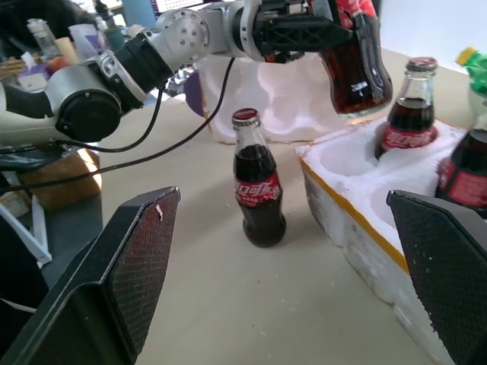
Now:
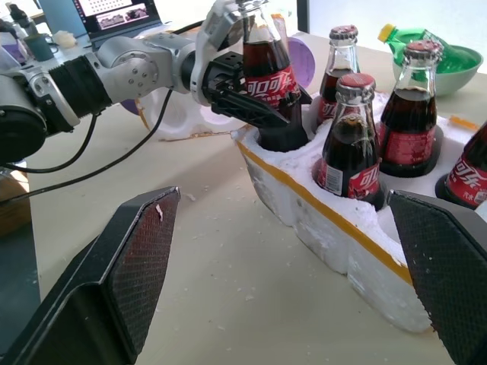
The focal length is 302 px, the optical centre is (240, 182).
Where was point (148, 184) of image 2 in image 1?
[205, 184]
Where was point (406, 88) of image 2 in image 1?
[483, 129]
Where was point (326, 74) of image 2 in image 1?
[397, 102]
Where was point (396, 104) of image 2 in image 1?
[471, 145]
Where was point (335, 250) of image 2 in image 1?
[385, 280]
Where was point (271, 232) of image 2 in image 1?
[319, 249]
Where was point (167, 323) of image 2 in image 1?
[213, 320]
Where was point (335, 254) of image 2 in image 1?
[384, 284]
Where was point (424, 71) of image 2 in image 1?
out of view
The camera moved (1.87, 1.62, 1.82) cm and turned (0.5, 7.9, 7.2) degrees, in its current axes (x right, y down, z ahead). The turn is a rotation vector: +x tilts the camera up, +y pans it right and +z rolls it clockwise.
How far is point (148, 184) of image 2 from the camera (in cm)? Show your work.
In image 1: (205, 184)
Lens distortion: small
With the camera's turn undone = (205, 184) rotated by (-0.5, -7.9, -7.2) degrees = (163, 194)
Shift in x = 163 − 148 = 15 px
Pixels from centre = 163 − 240 = -77 px
Depth = (focal length × move right − pixels from centre × move ahead) / shift = (302 × 1.87 − (-77) × 1.82) / 15 = (564.74 − (-140.14)) / 15 = 704.88 / 15 = 47.0 cm
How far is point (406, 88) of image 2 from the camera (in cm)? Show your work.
In image 1: (483, 129)
Lens distortion: small
With the camera's turn undone = (483, 129) rotated by (-0.5, -7.9, -7.2) degrees = (413, 112)
Shift in y = 112 − 88 = 24 px
Pixels from centre = 112 − 182 = -70 px
Depth = (focal length × move down − pixels from centre × move ahead) / shift = (302 × 1.62 − (-70) × 1.82) / 24 = (489.24 − (-127.4)) / 24 = 616.64 / 24 = 25.7 cm
